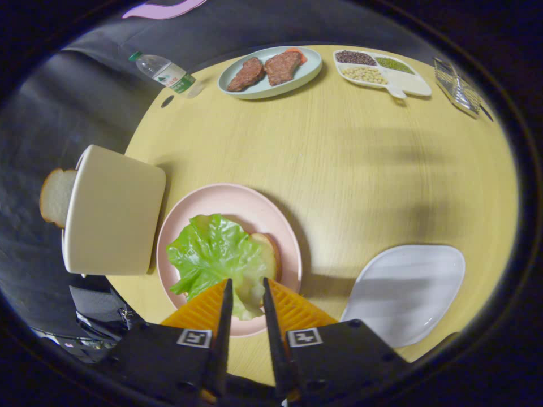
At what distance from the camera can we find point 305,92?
239 mm

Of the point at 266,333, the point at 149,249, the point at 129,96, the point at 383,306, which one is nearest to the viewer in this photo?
the point at 383,306

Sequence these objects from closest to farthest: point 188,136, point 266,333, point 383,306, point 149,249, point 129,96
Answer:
point 383,306 → point 266,333 → point 149,249 → point 188,136 → point 129,96

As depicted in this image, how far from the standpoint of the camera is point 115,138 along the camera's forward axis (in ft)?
1.75

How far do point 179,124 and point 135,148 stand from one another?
8.30 inches

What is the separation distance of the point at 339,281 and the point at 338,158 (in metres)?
0.15

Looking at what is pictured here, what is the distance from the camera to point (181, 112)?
36.3 cm

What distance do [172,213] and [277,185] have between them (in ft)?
0.49

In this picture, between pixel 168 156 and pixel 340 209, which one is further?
pixel 168 156

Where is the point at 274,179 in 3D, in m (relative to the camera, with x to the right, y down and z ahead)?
(0.004, -0.033, 0.222)

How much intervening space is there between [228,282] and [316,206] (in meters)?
0.12

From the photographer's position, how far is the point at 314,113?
0.22 m

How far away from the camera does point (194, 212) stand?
0.24m

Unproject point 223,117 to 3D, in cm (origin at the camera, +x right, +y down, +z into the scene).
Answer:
(-8.2, -17.7, 29.0)

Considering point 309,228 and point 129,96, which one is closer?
point 309,228

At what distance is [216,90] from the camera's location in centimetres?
33.3

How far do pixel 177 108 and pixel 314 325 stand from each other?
54.1 cm

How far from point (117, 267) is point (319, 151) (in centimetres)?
36.2

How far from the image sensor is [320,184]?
19.9cm

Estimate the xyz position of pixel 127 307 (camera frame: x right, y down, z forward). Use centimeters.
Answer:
(-62.4, 52.8, 50.2)

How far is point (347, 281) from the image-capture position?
16.2cm

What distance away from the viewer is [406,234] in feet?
0.49

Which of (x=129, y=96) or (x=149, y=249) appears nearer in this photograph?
(x=149, y=249)
